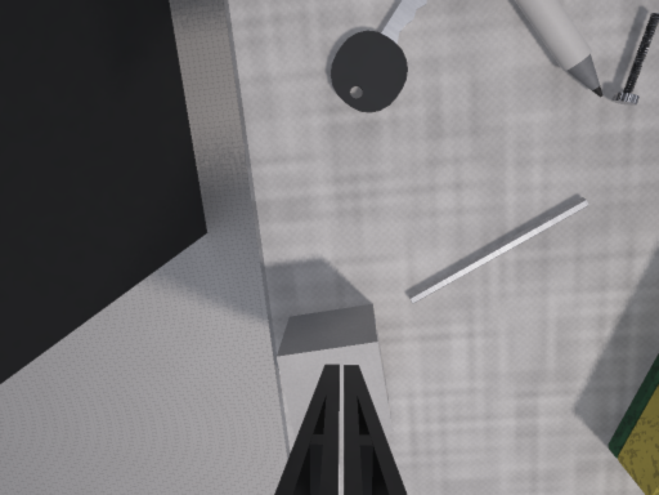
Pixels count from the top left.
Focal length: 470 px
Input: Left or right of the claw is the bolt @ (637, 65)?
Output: right
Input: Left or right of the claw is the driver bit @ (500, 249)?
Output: right
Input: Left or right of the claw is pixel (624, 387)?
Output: right
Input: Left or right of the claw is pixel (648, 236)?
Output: right
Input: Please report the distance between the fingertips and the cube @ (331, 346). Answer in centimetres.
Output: roughly 3.7 centimetres
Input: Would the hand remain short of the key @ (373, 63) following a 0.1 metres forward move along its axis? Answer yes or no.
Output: no
